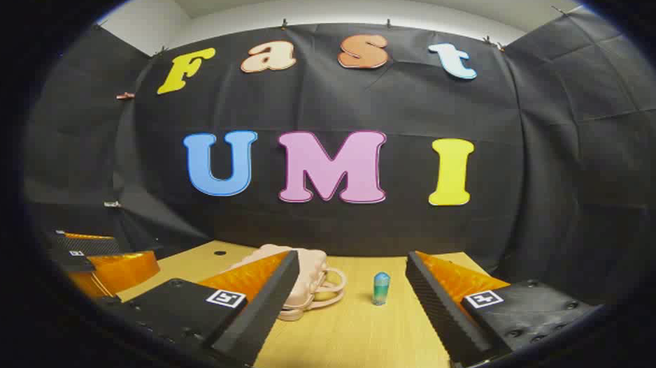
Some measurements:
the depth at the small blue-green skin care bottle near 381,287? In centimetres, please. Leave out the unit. 40.4
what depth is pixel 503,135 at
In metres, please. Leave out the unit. 0.590
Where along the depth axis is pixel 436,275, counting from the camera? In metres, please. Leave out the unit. 0.095
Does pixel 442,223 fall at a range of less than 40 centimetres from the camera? nope
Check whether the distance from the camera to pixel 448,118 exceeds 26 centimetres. yep
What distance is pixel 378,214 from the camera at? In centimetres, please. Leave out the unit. 70.2
